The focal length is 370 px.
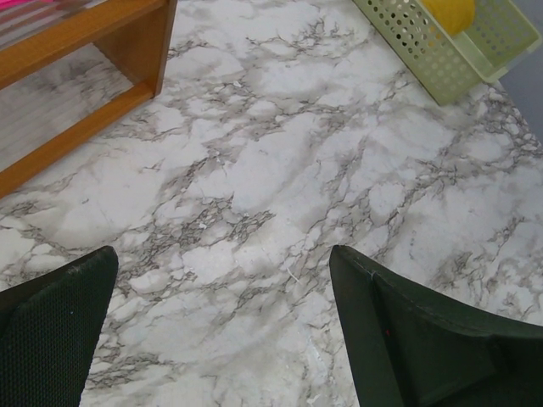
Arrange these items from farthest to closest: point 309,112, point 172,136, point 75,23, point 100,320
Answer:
point 309,112, point 172,136, point 75,23, point 100,320

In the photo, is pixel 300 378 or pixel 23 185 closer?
pixel 23 185

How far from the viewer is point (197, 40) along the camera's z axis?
493mm

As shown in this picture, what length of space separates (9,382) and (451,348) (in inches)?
3.56

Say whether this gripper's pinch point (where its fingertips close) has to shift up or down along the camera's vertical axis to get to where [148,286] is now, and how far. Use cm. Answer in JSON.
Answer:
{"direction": "down", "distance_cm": 6.5}

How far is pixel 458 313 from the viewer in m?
0.08

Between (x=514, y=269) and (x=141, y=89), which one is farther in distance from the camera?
(x=514, y=269)

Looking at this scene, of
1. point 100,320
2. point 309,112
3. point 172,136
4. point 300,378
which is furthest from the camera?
point 309,112

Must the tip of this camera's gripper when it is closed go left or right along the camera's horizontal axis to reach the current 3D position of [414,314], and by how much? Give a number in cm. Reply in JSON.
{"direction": "right", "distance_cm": 5.1}

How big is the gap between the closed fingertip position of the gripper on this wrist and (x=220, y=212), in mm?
281

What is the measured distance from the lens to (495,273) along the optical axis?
1.832 feet

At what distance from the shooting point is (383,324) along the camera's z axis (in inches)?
3.96

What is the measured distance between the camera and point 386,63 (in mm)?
621

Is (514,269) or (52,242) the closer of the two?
(52,242)

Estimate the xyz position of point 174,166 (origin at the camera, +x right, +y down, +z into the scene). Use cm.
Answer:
(-11.4, -4.3, 42.2)

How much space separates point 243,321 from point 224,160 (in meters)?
0.19

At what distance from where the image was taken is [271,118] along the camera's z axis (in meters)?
0.50

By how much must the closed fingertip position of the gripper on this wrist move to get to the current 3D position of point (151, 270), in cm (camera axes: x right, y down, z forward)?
(-10.6, 4.9, 22.7)

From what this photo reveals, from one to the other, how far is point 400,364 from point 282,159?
403 millimetres

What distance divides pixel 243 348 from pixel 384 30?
0.55 m

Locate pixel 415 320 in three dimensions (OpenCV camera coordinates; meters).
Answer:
(0.031, 0.026, 0.083)

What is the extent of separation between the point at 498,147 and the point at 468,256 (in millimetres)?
227

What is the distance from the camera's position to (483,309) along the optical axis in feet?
1.73

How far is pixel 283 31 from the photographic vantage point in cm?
55.8

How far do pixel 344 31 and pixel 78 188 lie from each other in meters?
0.48

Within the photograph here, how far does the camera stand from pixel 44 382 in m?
0.09

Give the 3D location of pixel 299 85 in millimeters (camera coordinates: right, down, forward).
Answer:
(39, -170, 534)
